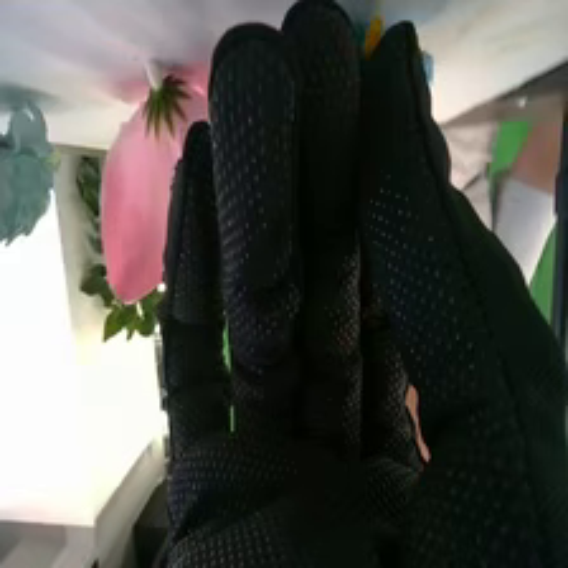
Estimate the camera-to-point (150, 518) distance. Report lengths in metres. 2.93 m.
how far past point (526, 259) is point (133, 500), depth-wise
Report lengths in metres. 2.32 m.
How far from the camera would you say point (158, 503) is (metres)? 2.99 m.
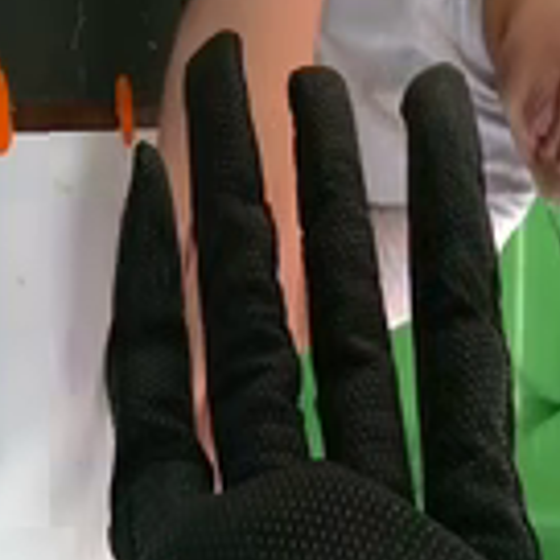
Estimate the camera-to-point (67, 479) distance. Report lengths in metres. 0.21 m.
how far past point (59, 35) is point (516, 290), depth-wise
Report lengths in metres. 1.14 m.
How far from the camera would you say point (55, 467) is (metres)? 0.20 m.
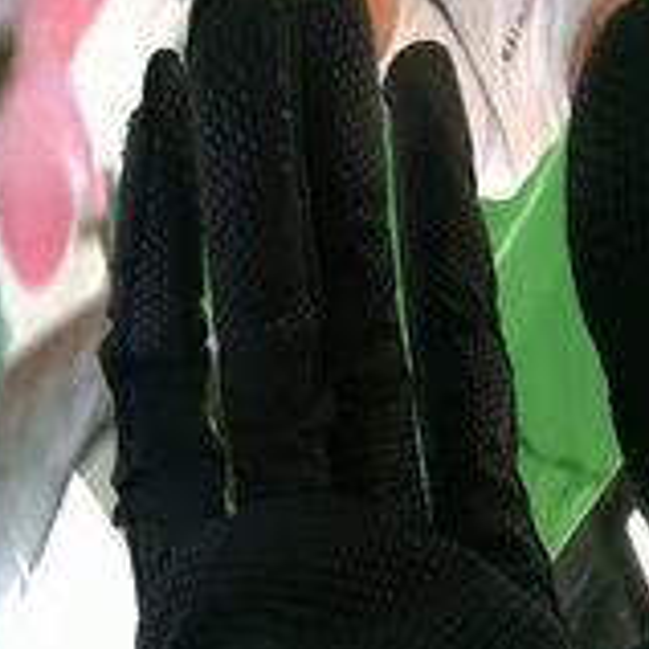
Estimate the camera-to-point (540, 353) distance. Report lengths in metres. 1.37 m.
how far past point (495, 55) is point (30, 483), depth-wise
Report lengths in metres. 1.64 m.
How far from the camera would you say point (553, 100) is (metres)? 0.69 m.
